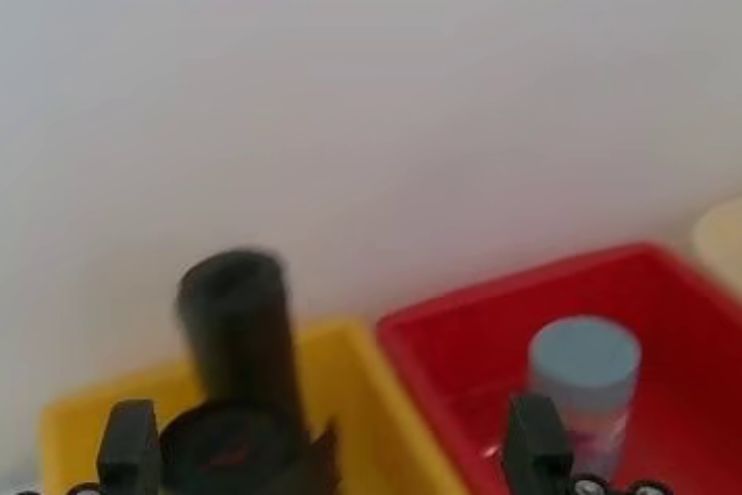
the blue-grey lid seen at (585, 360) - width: 50 millimetres
